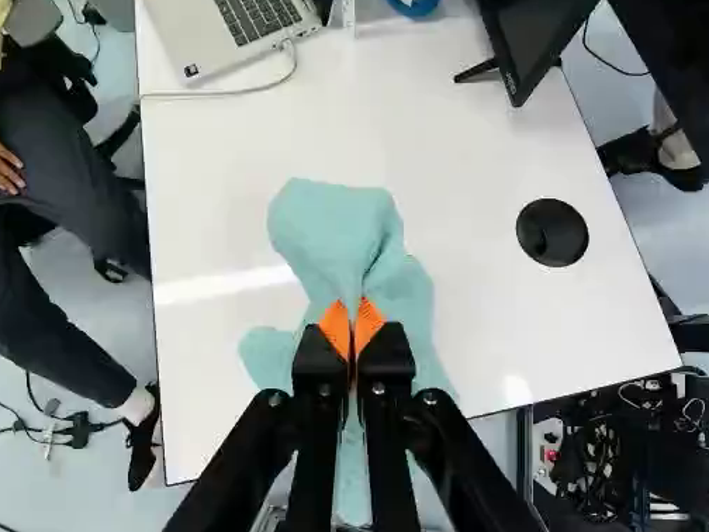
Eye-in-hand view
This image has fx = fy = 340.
> Say the depth of the table at (x=463, y=142). (in millimetres) Return JSON.
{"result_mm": 449}
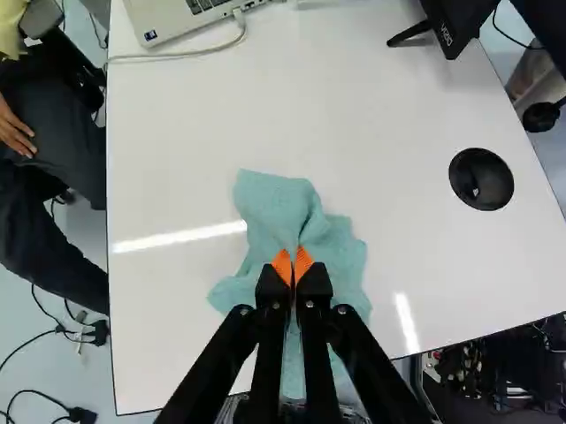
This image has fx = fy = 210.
> Say the depth of the tabletop at (x=169, y=319). (in millimetres) Return JSON.
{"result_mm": 248}
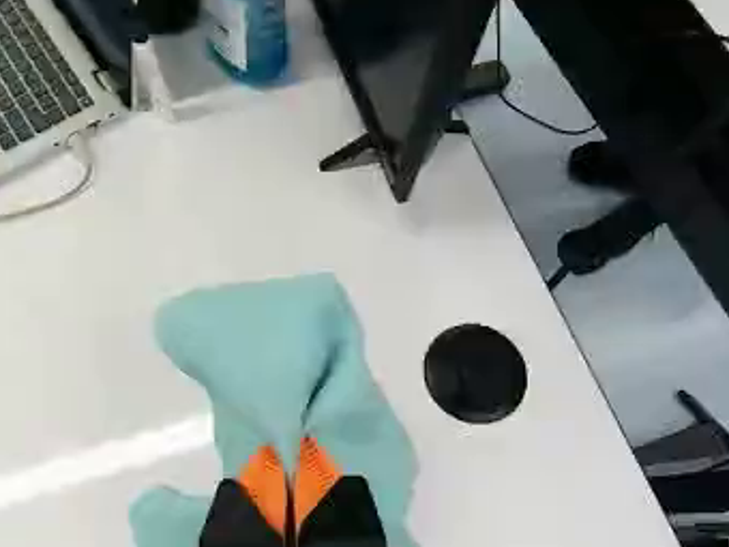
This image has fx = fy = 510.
> Say the depth of the flat black disc at (x=472, y=374). (in millimetres) Return JSON.
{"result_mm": 458}
